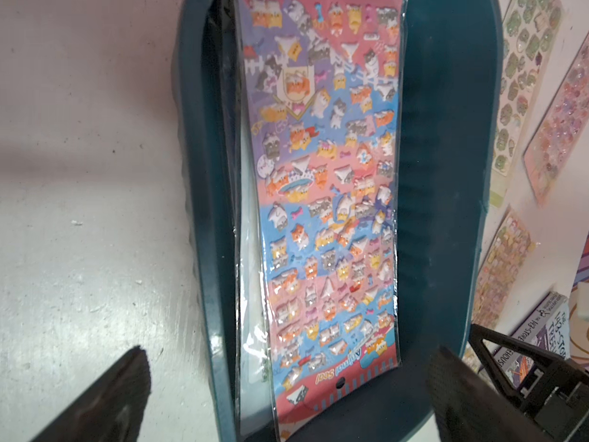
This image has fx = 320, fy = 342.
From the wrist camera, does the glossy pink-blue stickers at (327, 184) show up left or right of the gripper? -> Right, that's it.
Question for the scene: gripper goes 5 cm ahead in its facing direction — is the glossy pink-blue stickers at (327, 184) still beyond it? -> Yes.
